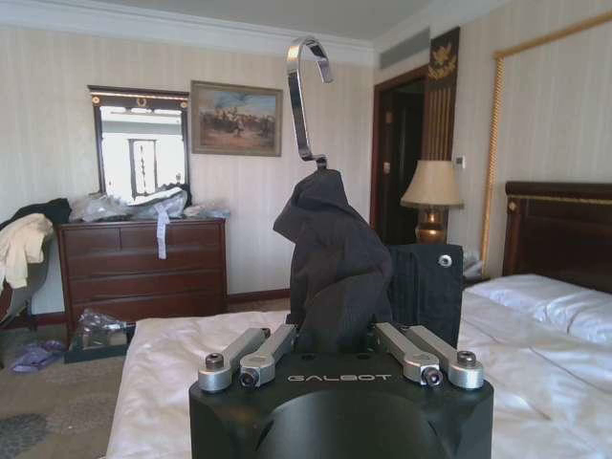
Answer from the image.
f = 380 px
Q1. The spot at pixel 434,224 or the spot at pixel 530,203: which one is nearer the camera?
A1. spot at pixel 530,203

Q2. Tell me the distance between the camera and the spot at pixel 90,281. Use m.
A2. 2.73

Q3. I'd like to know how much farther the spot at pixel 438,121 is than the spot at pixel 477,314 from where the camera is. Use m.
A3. 1.33

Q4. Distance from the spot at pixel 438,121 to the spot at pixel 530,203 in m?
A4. 1.05

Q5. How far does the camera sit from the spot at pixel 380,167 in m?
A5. 3.85

